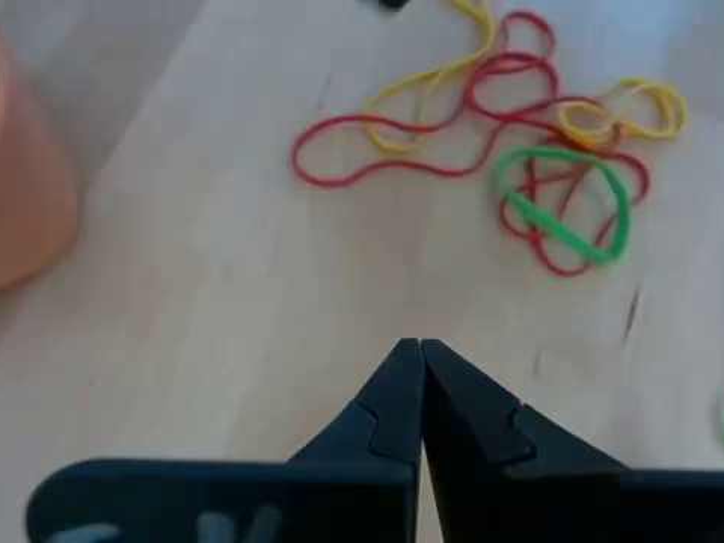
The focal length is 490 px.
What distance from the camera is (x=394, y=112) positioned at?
0.235 meters

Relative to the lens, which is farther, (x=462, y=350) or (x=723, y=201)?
(x=723, y=201)

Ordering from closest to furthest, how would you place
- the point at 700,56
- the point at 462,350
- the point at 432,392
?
the point at 432,392 → the point at 462,350 → the point at 700,56

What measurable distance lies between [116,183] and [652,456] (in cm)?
24.8

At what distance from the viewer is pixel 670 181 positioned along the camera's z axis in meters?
0.240

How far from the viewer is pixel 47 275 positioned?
0.623 feet

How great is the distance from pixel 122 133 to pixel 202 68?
0.049m

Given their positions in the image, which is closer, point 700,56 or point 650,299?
point 650,299

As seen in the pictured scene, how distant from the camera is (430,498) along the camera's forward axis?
180 millimetres

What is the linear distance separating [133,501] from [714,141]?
0.307 m

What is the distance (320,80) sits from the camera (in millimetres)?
237

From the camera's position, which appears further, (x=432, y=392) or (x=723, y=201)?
(x=723, y=201)

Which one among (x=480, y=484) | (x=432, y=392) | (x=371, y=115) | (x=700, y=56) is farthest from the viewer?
(x=700, y=56)

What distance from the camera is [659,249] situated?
0.744ft

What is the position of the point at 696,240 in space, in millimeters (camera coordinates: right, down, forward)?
(158, -15, 231)

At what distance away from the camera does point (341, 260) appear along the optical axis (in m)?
0.207

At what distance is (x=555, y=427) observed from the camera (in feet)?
0.218

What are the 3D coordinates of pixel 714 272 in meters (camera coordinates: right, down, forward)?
(0.164, 0.000, 0.226)

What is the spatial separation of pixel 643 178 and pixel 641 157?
12 mm

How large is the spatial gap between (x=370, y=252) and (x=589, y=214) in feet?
0.347

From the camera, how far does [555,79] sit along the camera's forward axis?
252mm

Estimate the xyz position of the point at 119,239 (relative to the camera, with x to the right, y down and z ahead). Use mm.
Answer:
(-99, -13, 199)

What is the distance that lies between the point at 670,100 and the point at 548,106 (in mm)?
70
